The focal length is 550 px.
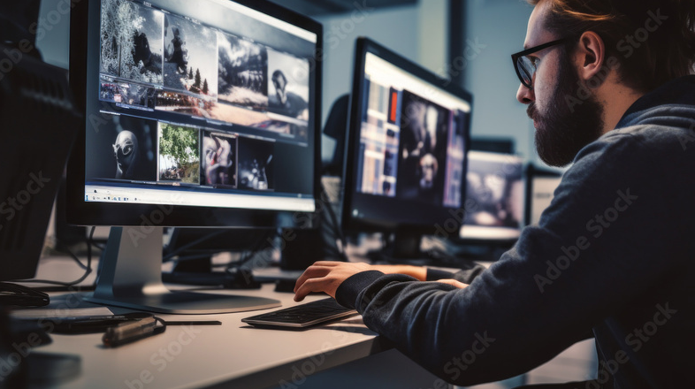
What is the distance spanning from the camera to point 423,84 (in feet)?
5.38

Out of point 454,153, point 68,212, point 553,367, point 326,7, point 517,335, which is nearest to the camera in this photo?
point 517,335

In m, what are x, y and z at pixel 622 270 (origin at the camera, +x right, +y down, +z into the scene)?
(0.31, 0.09, 0.60)

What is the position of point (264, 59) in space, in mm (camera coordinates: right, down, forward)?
(-156, -255, 1036)

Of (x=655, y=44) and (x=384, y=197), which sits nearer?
(x=655, y=44)

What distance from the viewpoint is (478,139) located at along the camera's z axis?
270 cm

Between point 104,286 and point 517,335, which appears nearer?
point 517,335

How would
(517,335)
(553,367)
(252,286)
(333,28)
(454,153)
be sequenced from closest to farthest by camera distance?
(517,335) → (252,286) → (454,153) → (553,367) → (333,28)

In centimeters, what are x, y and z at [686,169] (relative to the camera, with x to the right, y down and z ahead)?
(40, -3, 62)

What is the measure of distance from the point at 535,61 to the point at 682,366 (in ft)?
1.95

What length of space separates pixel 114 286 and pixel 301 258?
27.7 inches

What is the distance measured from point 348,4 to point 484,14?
3.12m

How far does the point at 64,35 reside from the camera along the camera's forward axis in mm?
3906

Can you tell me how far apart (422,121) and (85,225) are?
41.8 inches

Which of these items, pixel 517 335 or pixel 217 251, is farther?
pixel 217 251

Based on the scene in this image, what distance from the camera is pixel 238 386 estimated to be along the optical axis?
1.62 ft

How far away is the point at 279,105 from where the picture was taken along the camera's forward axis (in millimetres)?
1073

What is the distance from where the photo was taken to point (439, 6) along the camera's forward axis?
4327 mm

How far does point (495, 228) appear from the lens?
2343mm

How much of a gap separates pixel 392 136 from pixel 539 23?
572mm

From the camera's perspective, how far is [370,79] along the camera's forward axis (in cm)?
138

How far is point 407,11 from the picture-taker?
5174 millimetres

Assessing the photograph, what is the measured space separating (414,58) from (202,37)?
165 inches
